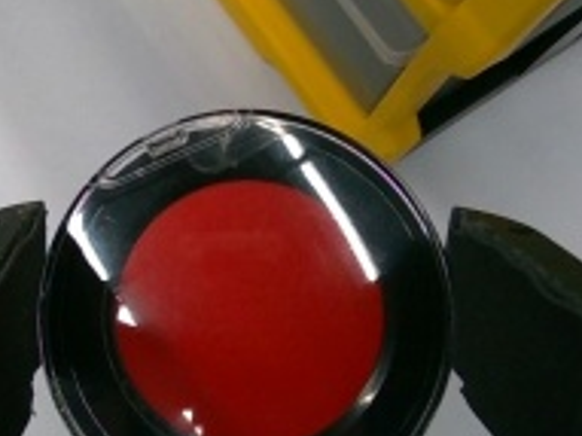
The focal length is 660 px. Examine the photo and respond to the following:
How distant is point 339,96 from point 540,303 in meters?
0.23

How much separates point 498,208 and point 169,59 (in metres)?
0.17

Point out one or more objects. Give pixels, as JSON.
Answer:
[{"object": "round clear case", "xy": [245, 318]}]

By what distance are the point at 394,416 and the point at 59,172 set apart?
24.3 centimetres

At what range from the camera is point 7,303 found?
74 mm

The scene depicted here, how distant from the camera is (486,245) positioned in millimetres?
90

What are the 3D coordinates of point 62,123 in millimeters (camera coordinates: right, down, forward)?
(-107, -44, 298)

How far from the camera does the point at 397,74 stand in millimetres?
253

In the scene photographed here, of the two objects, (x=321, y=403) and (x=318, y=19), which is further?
(x=318, y=19)

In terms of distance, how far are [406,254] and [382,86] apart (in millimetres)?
197

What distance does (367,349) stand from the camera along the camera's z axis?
0.280 ft

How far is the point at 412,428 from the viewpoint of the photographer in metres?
0.09

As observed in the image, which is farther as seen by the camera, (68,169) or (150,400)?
(68,169)

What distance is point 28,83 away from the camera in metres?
0.30

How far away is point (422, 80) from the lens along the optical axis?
0.767ft

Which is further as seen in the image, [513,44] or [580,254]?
[580,254]

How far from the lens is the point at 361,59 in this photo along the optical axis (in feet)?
0.90

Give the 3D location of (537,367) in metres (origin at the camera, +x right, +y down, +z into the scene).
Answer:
(0.027, 0.017, 0.080)
